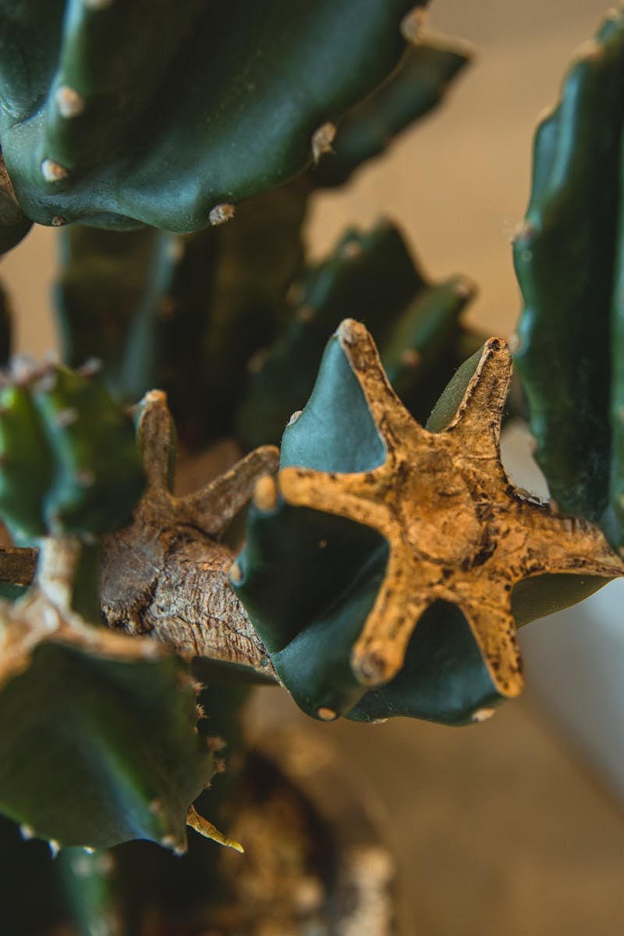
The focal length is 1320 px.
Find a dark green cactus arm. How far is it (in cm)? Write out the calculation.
Pixel: (379, 305)
Endpoints: (240, 410), (461, 277)
Span in the image = √((461 - 240)² + (410 - 277)²) = 258 px
Real span ≈ 5.5 cm
Depth = focal length × real span / span in the image = 1320 × 5.5 / 258 = 28.1 cm
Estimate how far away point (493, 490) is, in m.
0.20
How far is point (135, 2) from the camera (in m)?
0.18
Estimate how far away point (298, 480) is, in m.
0.18
